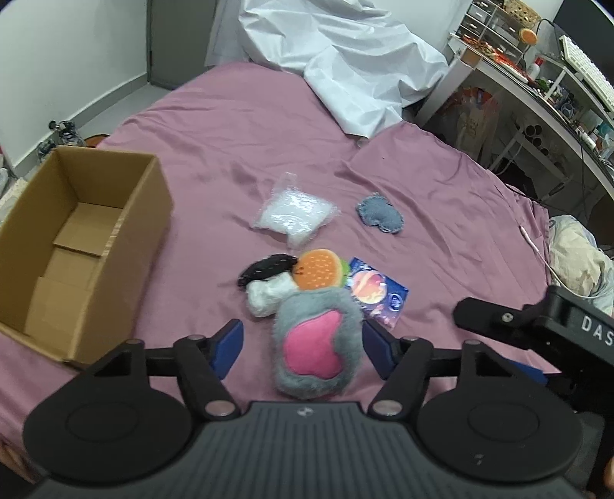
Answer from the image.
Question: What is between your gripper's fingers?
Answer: A soft grey and pink object

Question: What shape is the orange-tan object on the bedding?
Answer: The orange-tan object is round.

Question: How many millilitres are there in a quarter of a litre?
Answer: 250 millilitres

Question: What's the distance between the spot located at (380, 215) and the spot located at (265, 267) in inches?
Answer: 6.8

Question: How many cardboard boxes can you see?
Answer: You can see one cardboard box.

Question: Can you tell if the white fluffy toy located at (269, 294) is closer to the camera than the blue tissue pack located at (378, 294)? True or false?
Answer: True

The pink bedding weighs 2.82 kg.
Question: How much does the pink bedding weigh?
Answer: 2.82 kg

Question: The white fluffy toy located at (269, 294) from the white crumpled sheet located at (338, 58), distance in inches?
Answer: 23.5

